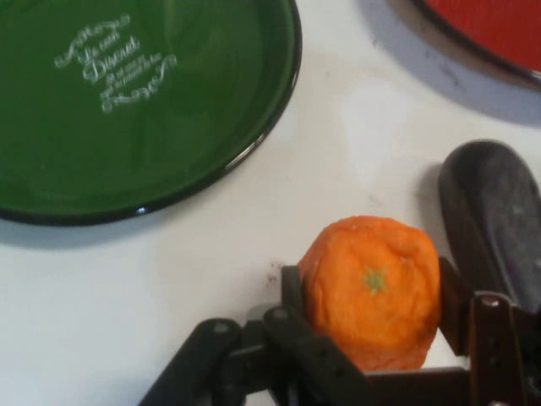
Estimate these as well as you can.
Checking: how far is the surface at (295,79) from my camera right now in centimetres?
27.4 cm
quick q: the surface at (86,344) under 9.8 cm from the cam?
No
Relative to the camera, is the surface at (40,338) farther off than the surface at (345,96)?
No
So how far away from us is the surface at (155,62) in this picture in centimetres?
30.6 cm
distance from camera to the surface at (270,233) in centimetres?
26.6 cm
At what distance from the camera does the surface at (126,262) appear in centimetres?
25.6 cm
